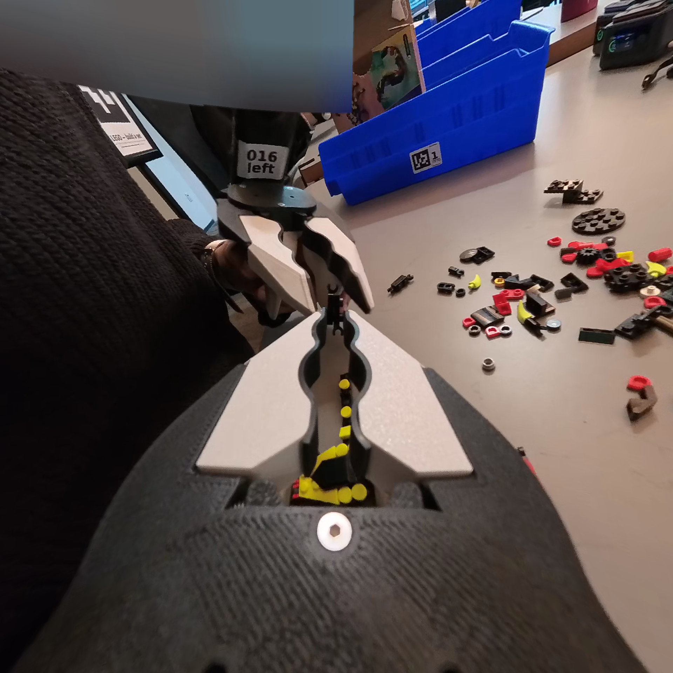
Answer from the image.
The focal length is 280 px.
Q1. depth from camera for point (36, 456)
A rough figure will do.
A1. around 14 centimeters

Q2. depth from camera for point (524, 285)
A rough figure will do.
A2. around 21 centimeters

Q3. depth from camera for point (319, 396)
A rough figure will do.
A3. around 23 centimeters

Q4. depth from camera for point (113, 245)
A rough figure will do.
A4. around 19 centimeters

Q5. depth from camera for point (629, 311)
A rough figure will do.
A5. around 17 centimeters

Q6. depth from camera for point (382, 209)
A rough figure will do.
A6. around 42 centimeters

